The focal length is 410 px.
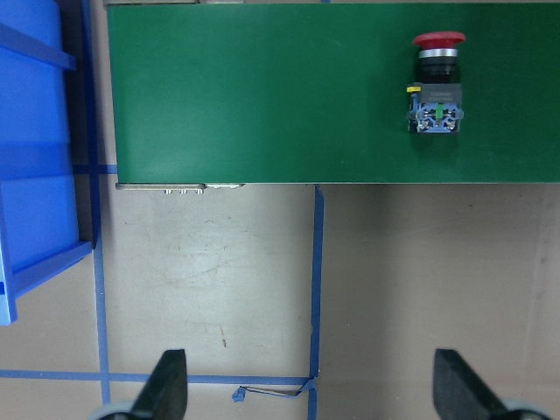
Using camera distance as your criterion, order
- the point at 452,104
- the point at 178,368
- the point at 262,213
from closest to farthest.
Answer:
the point at 178,368 < the point at 452,104 < the point at 262,213

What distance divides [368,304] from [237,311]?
14.6 cm

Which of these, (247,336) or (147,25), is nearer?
(147,25)

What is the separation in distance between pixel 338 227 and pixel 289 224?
0.173 ft

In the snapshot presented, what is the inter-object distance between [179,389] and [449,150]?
0.30 meters

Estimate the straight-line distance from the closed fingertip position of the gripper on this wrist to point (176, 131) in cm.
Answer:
25.3

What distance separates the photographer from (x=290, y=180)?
357mm

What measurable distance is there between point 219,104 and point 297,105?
6.8 cm

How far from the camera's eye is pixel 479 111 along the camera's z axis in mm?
347

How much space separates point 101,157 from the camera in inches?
16.79

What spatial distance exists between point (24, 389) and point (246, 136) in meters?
0.40

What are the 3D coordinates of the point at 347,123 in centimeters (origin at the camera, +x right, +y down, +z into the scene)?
(5.6, -7.6, 35.0)

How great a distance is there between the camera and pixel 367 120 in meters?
0.35

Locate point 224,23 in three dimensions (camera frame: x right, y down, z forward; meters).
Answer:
(-0.048, -0.157, 0.339)

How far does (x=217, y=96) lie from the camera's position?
0.35 m

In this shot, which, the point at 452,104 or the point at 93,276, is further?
the point at 93,276

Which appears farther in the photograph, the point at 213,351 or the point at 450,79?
the point at 213,351

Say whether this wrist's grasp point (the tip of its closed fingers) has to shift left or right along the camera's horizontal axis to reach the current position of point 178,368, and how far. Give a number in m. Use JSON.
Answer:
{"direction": "left", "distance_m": 0.047}

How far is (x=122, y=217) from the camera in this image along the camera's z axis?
1.432 ft

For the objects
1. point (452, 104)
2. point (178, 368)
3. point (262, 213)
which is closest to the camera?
point (178, 368)

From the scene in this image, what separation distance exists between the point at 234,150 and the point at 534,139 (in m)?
0.26

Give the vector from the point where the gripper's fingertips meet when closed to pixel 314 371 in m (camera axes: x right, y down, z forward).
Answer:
(0.024, 0.124, 0.301)

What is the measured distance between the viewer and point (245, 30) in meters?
0.34

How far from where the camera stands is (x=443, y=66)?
1.078 ft

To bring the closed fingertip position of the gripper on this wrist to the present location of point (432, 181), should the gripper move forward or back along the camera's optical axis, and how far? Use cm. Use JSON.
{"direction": "forward", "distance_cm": 19.5}

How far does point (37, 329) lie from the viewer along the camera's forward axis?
0.46m

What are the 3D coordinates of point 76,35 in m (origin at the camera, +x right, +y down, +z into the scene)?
(-0.207, -0.178, 0.407)
